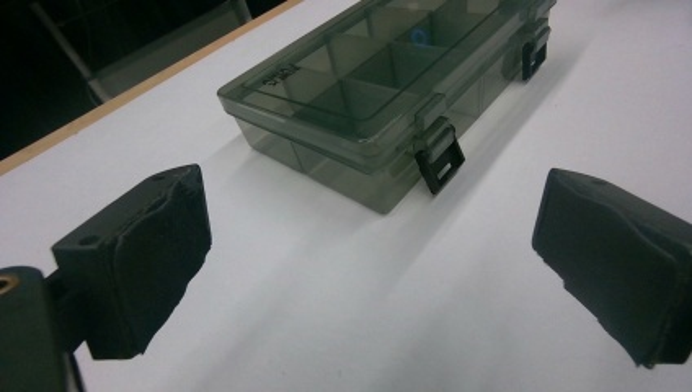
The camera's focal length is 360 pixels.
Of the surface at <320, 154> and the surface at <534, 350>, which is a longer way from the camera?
the surface at <320, 154>
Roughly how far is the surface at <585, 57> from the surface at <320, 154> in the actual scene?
20.4 cm
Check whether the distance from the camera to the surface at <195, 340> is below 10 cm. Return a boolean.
false
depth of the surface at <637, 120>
19.3 cm
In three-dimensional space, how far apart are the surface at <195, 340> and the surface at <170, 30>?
183.0 cm
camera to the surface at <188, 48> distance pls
162.7 cm
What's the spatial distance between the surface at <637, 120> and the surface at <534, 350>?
15.1 cm
